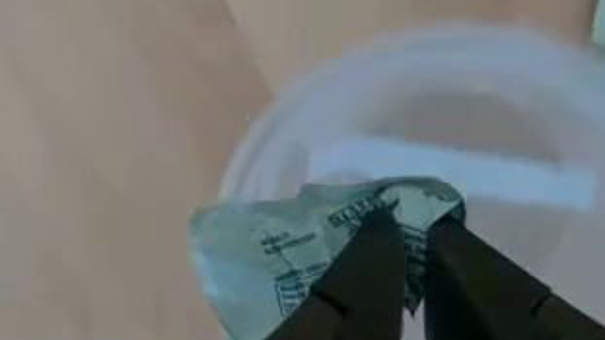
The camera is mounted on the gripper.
depth of the surface at (248, 154)
Use m. 0.190 m
Estimate how far from the lens the surface at (273, 185) is. Use m. 0.190 m
I want to know how far the surface at (504, 335) is from the camera. Use m. 0.065 m
What distance separates the surface at (403, 59) from the camera? Use m. 0.170 m
How far is the surface at (555, 224) from me, looking through this camera? Use m. 0.172 m
